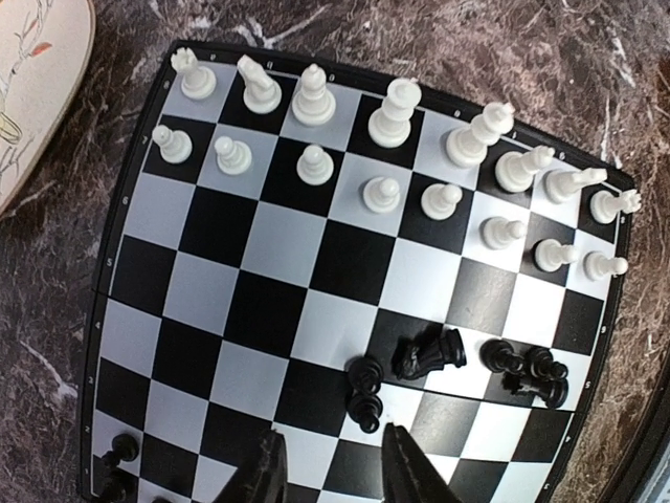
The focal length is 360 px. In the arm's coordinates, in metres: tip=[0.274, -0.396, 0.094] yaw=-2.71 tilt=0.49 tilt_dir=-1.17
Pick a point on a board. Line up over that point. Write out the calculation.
Board: at (243, 285)
Where the gripper would land: (331, 384)
Gap right in the image ≈ -0.038 m
Gap up in the image ≈ 0.045 m
Image right, in the arm's axes = (cos(yaw), sin(yaw)) = (cos(-2.71), sin(-2.71)) = (-0.908, -0.418)
Image up, in the arm's axes = (-sin(yaw), cos(yaw)) = (0.418, -0.908)
Move = gap right * image right + gap up * image up = -0.038 * (-0.908, -0.418) + 0.045 * (0.418, -0.908) = (0.053, -0.025) m
Target = tip + move = (0.274, -0.396) + (0.053, -0.025) = (0.327, -0.421) m
Length of the move = sqrt(0.053^2 + (-0.025)^2) = 0.059 m
Lined up before the move (within 0.02 m)? 0.059 >= 0.02, so no
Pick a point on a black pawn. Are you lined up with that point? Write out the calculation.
Black pawn: at (363, 408)
Where the gripper would land: (331, 384)
Gap right in the image ≈ 0.014 m
Gap up in the image ≈ -0.009 m
Image right, in the arm's axes = (cos(yaw), sin(yaw)) = (cos(-2.71), sin(-2.71)) = (-0.908, -0.418)
Image up, in the arm's axes = (-sin(yaw), cos(yaw)) = (0.418, -0.908)
Move = gap right * image right + gap up * image up = 0.014 * (-0.908, -0.418) + (-0.009) * (0.418, -0.908) = (-0.016, 0.002) m
Target = tip + move = (0.274, -0.396) + (-0.016, 0.002) = (0.258, -0.394) m
Length of the move = sqrt((-0.016)^2 + 0.002^2) = 0.016 m
Lined up (within 0.02 m)? 0.016 < 0.02, so yes
